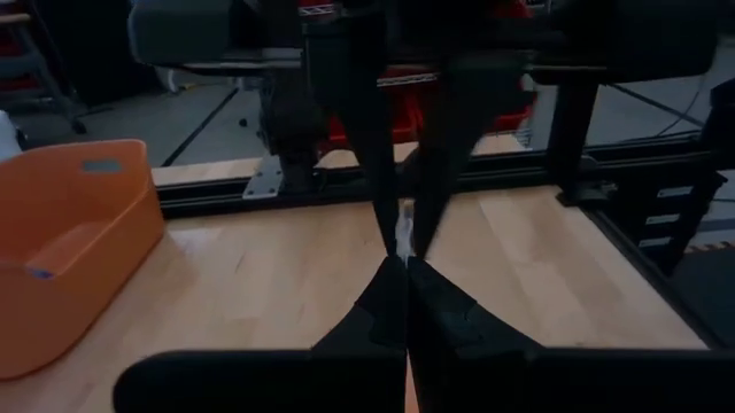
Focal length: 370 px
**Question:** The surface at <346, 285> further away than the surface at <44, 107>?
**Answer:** no

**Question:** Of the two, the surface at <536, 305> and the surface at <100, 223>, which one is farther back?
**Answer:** the surface at <100, 223>

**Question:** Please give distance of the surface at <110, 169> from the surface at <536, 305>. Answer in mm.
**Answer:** about 538 mm

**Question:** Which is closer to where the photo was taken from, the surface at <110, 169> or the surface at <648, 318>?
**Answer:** the surface at <648, 318>

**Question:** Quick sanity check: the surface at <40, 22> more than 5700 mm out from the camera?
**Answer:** no

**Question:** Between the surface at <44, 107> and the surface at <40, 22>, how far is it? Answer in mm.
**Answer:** about 725 mm

